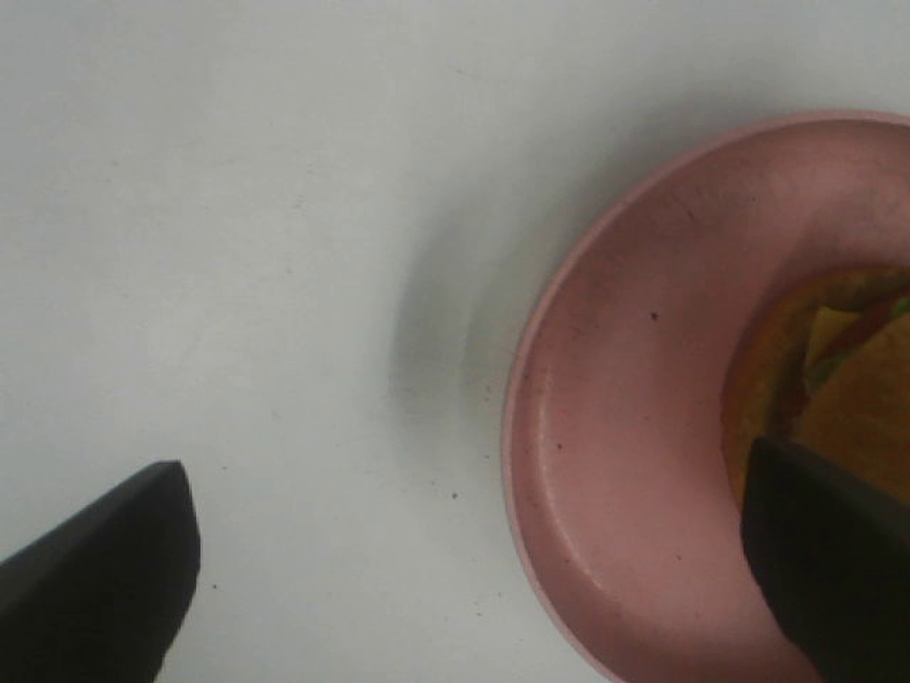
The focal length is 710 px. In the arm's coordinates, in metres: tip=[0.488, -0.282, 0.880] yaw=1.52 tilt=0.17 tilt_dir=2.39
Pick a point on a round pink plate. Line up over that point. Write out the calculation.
Round pink plate: pixel (626, 427)
Spot straight below the gripper: (408, 320)
Gap right in the image ≈ 0.077 m
Gap up in the image ≈ -0.039 m
Image right, in the arm's axes = (cos(yaw), sin(yaw)) = (cos(1.52), sin(1.52)) = (0.051, 0.999)
Image up, in the arm's axes = (-sin(yaw), cos(yaw)) = (-0.999, 0.051)
Move = gap right × image right + gap up × image up = 0.077 × (0.051, 0.999) + (-0.039) × (-0.999, 0.051) = (0.043, 0.075) m
New position = tip + move = (0.488, -0.282) + (0.043, 0.075) = (0.531, -0.207) m
Length of the move = √(0.043² + 0.075²) = 0.086 m
Lined up to begin with (within 0.02 m)? 0.086 ≥ 0.02, so no
